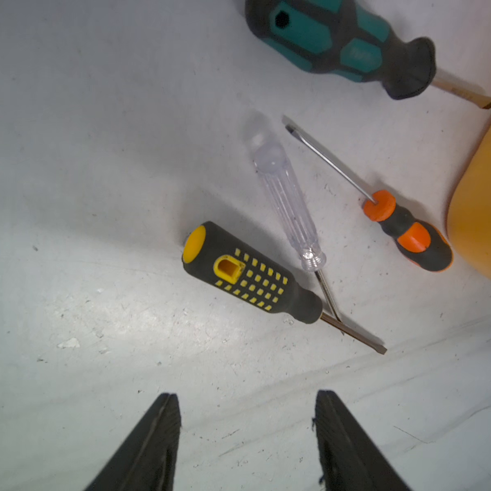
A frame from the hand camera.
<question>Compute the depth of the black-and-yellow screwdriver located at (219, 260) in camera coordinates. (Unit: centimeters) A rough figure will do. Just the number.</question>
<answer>12</answer>
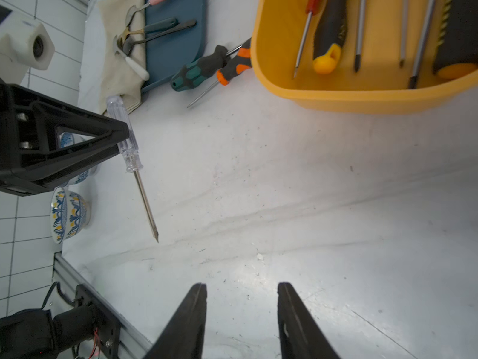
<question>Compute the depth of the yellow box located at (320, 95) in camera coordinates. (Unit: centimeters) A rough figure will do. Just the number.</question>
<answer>14</answer>
